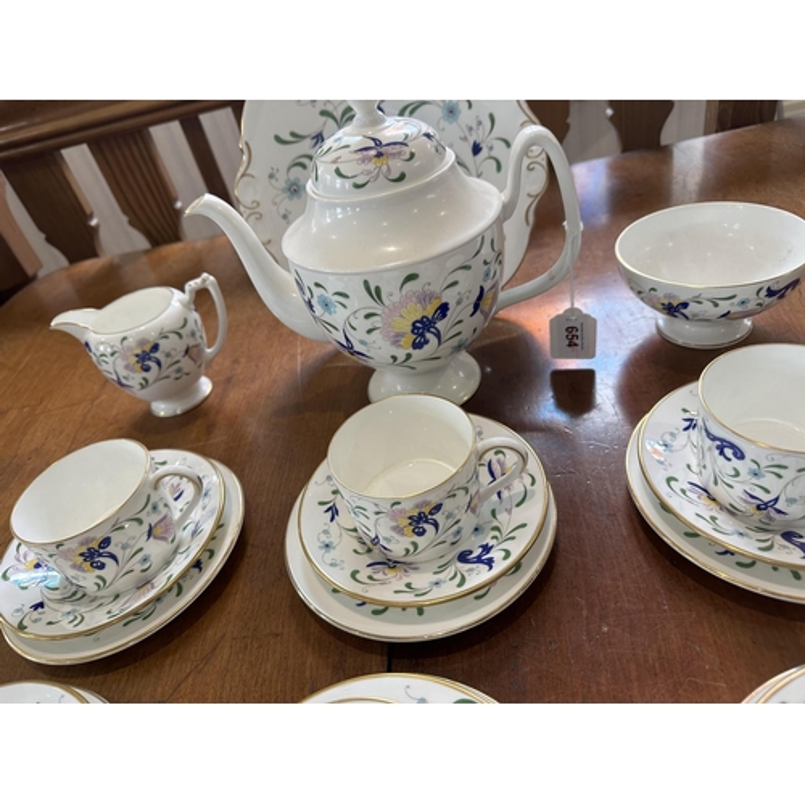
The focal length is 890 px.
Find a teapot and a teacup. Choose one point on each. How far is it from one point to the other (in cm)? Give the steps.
Teapot: at (398, 253), depth ≈ 50.0 cm
Teacup: at (414, 475), depth ≈ 51.9 cm
Difference across the image ≈ 12.7 cm
Depth difference = 51.9 − 50.0 = 1.9 cm
Distance = √(difference across the image² + depth difference²) = √(12.7² + 1.9²) = 12.8 cm
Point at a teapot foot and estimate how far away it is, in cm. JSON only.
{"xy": [430, 382], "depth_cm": 59.8}
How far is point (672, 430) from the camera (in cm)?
49.5
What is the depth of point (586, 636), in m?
0.44
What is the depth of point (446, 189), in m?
0.52
